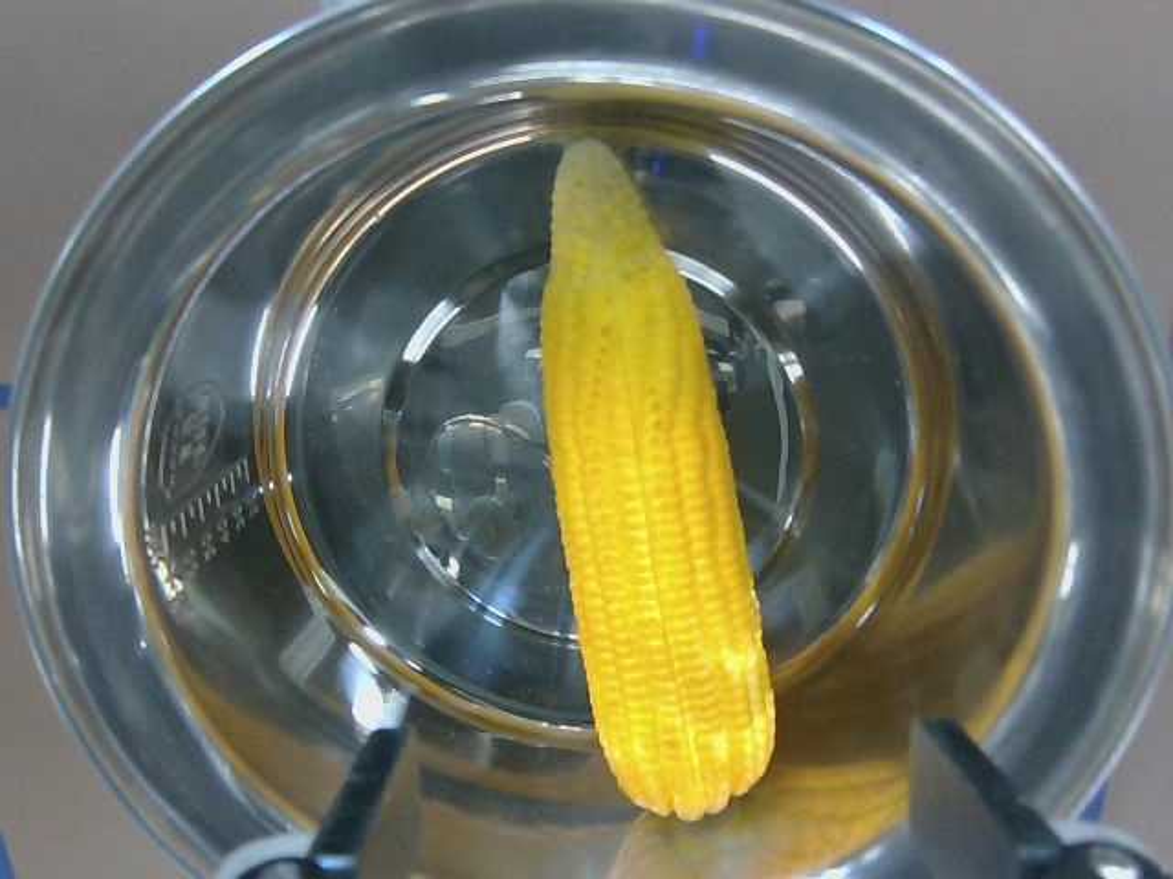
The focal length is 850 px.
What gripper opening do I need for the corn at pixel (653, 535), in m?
about 0.043 meters

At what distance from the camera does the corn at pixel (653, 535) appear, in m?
about 0.203 meters

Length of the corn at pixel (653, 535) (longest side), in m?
about 0.178 meters

